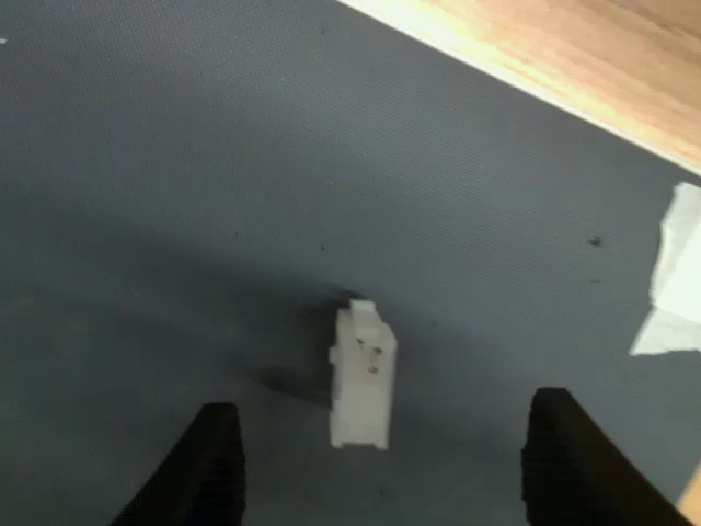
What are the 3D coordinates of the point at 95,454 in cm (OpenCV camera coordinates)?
(-6.4, 4.8, 17.0)

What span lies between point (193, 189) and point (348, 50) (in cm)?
4.8

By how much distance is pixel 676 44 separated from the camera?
6.35 inches

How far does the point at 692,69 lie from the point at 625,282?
0.177 ft

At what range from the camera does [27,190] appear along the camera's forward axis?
0.506 ft

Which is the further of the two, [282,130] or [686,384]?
[686,384]

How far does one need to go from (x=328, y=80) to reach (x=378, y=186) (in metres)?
0.027

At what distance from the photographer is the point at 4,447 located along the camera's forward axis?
167 millimetres

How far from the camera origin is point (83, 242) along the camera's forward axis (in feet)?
0.517

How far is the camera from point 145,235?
0.159 m

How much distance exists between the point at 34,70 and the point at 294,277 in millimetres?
74

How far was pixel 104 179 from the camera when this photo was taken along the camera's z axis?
0.509 ft

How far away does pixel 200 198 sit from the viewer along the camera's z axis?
0.518ft

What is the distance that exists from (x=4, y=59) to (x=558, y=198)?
0.433 feet

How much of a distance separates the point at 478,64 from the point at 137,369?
4.36 inches

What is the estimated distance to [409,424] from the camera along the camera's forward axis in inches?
6.87

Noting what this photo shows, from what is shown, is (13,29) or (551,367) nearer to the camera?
(13,29)

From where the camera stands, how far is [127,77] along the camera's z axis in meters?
0.151

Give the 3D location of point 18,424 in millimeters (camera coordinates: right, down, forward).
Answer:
(-82, 40, 166)

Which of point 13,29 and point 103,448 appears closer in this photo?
point 13,29

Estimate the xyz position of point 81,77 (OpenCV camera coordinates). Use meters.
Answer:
(-0.060, -0.041, 0.150)
